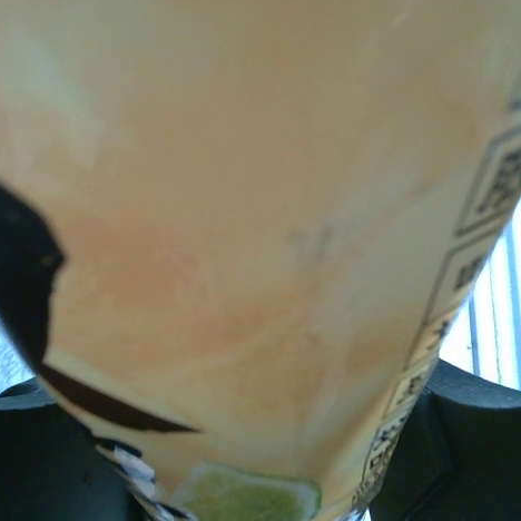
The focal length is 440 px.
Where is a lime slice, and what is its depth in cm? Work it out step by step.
Location: (216, 492)
Edges: (176, 491), (320, 491)
Apparent size = 320 - 176 = 144 px
Physical size ~ 2.5 cm
Depth = focal length * physical size / apparent size = 440 * 2.5 / 144 = 7.6 cm
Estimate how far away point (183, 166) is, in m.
0.042
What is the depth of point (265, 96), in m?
0.039
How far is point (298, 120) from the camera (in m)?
0.040
